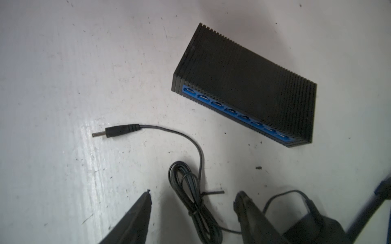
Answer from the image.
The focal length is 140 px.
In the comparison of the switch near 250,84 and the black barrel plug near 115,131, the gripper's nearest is the black barrel plug.
